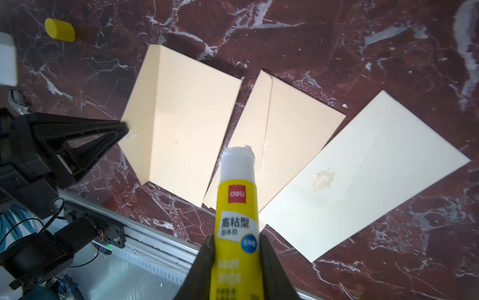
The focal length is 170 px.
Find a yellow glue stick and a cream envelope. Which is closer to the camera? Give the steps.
Yellow glue stick: pixel (237, 271), depth ≈ 7.1 cm
Cream envelope: pixel (386, 156), depth ≈ 19.3 cm
Compare the depths: 7.1 < 19.3
Answer: yellow glue stick
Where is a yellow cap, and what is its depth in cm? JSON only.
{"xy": [60, 30], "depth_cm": 25.8}
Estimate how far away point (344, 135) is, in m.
0.200
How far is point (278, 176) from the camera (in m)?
0.241
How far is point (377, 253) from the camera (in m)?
0.233
